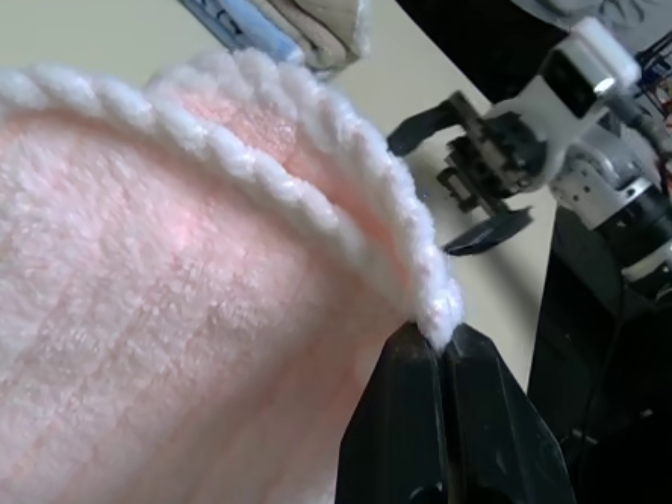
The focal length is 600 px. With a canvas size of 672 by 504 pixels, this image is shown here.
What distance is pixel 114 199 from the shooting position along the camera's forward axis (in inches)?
4.96

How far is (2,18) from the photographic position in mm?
348

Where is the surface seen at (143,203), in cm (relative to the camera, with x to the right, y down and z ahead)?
(-4.0, -1.0, 12.7)

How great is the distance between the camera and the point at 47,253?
12.5cm

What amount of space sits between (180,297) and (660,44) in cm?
225.5

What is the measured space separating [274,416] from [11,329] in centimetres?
5.9

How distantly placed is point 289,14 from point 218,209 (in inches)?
14.22

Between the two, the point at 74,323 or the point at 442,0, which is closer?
the point at 74,323

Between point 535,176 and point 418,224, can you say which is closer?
point 418,224

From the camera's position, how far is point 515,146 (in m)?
0.362

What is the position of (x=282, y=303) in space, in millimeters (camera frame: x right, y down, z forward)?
(-12, 12, 134)

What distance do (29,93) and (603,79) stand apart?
287 mm

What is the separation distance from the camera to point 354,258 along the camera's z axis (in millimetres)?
131

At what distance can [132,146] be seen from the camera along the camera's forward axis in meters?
0.125

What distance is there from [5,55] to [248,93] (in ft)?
0.866

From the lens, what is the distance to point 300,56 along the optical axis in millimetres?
445

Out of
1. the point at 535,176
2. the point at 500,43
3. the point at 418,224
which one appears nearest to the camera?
the point at 418,224

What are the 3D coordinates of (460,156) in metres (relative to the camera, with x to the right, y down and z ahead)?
(0.087, -0.065, 0.410)

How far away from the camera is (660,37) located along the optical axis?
6.372 ft

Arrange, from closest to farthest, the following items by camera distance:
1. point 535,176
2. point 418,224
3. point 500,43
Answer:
point 418,224, point 535,176, point 500,43

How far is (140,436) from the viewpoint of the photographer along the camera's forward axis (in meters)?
0.136

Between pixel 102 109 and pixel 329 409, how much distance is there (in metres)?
0.080

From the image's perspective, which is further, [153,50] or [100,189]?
[153,50]
